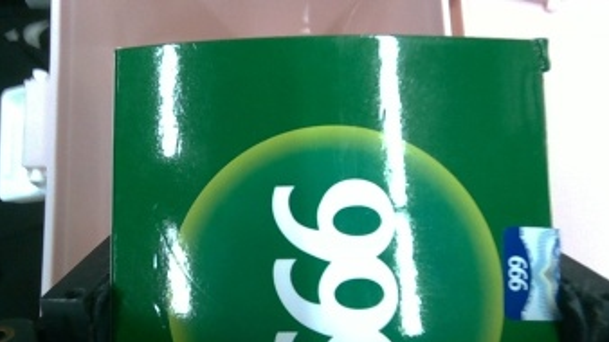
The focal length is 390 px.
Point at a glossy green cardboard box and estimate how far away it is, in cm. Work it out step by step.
Location: (330, 157)
Opposite edges: (112, 234), (503, 234)
Apparent span = 503 - 112 = 391 px
Physical span ≈ 6.7 cm
Depth = focal length * physical span / apparent span = 390 * 6.7 / 391 = 6.7 cm
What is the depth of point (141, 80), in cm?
6.7
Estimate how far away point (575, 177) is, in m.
0.324
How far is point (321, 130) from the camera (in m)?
0.066
